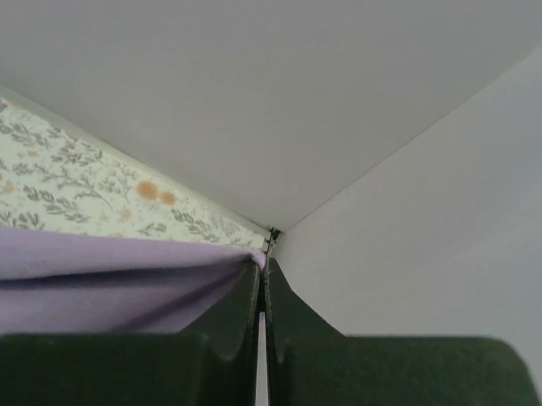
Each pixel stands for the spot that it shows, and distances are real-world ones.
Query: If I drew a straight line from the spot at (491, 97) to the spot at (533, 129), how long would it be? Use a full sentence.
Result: A straight line from the spot at (491, 97) to the spot at (533, 129) would be 0.101 metres long.
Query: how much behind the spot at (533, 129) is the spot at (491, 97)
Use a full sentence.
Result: The range offset of the spot at (491, 97) beyond the spot at (533, 129) is 0.084 metres.
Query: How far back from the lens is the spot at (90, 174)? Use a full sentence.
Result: In this image, the depth of the spot at (90, 174) is roughly 0.677 metres.
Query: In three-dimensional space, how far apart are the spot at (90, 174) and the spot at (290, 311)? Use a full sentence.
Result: The distance separating the spot at (90, 174) and the spot at (290, 311) is roughly 0.670 metres.
